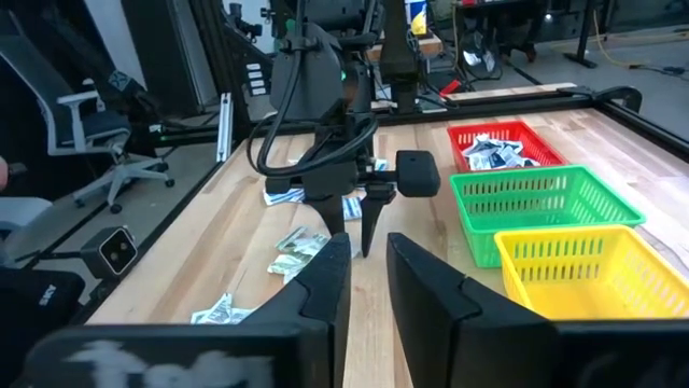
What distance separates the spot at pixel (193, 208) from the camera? Seen from the camera, the spot at pixel (193, 208) lies at a depth of 543 mm.
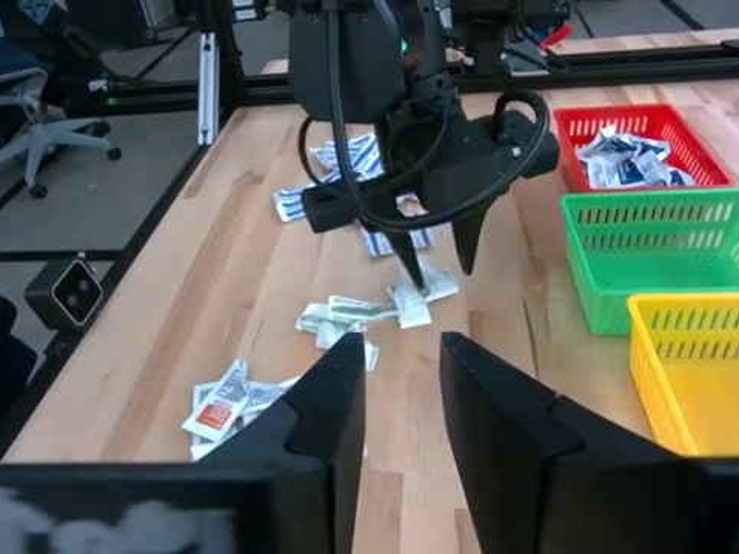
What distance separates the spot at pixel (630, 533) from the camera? Seen from the camera, the spot at pixel (630, 533) lies at a depth of 45 mm.
